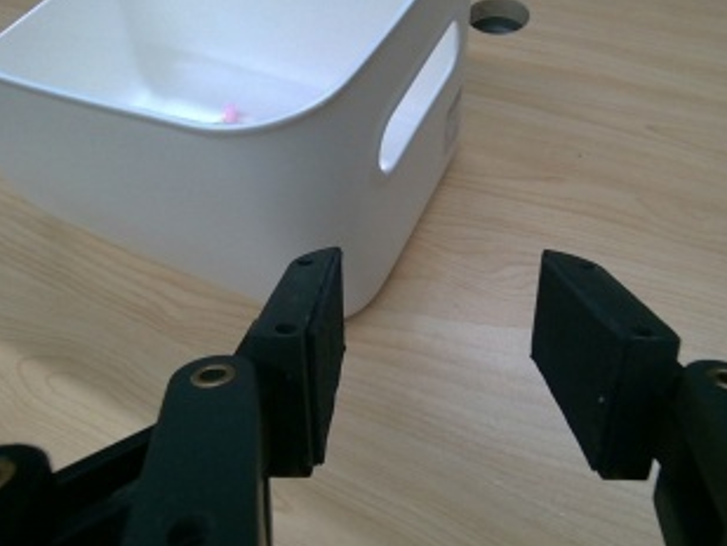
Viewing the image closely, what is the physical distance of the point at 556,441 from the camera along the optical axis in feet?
0.757

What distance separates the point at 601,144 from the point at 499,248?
0.346 feet

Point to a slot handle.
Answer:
[419, 97]

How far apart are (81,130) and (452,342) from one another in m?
0.185

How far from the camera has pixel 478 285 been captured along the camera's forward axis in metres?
0.276

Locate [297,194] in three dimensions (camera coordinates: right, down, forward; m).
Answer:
(-0.022, -0.027, 0.175)

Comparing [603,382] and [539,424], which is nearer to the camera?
[603,382]

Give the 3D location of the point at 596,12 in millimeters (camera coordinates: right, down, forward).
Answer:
(182, -203, 386)

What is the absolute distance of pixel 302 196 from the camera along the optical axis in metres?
0.177

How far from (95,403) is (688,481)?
0.278m

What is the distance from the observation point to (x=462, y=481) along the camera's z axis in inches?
8.97

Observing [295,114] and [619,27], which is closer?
[295,114]

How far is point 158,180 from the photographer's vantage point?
0.190 meters

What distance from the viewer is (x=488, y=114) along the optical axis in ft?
1.126

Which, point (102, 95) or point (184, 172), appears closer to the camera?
point (184, 172)

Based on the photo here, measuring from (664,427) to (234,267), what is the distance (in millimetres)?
199

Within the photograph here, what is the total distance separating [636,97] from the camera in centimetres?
33.5

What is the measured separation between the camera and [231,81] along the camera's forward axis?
38.1 cm
